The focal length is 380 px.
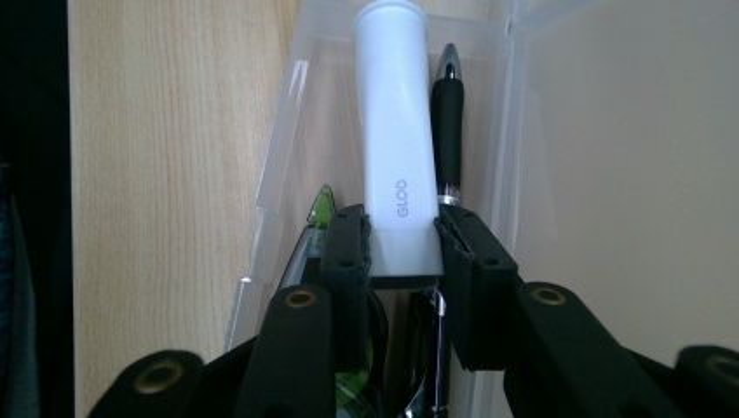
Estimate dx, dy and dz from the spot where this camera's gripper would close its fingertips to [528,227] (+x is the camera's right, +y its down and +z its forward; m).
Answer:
(0.048, 0.000, 0.021)

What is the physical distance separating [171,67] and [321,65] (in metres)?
0.058

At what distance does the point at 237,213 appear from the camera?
13.5cm

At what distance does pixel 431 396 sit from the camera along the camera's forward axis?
0.097 m

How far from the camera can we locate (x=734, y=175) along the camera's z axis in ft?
0.449

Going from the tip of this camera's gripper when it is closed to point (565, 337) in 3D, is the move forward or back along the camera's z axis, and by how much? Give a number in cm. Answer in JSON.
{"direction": "back", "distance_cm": 5.4}

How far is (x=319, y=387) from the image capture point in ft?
0.162

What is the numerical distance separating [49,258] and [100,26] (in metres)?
0.105

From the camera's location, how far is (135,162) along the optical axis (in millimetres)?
139

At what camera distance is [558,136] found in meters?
0.140

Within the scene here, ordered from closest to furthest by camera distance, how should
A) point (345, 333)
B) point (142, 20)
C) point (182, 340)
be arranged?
point (345, 333)
point (182, 340)
point (142, 20)

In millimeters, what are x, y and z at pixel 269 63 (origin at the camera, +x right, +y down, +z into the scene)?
(-38, -56, 146)

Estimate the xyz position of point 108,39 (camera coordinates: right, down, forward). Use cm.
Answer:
(-10.2, -6.7, 14.8)

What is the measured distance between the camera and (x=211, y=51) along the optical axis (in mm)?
147

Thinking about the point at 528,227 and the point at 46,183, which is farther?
the point at 46,183

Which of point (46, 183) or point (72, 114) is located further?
point (46, 183)

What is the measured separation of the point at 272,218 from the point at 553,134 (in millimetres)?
107

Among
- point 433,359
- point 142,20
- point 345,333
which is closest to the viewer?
point 345,333

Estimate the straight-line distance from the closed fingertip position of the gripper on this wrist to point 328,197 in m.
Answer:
0.032

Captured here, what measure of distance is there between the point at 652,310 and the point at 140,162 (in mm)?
188

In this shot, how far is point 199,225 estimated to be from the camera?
13.5 cm

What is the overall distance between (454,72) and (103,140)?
13.2cm

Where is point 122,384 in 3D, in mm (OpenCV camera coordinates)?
(-34, 24, 52)

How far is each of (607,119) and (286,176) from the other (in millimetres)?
121

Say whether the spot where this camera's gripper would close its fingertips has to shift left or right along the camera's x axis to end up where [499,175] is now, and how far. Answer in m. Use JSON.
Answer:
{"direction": "right", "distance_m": 0.039}

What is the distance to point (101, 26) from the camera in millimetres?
149

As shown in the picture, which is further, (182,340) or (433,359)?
(182,340)
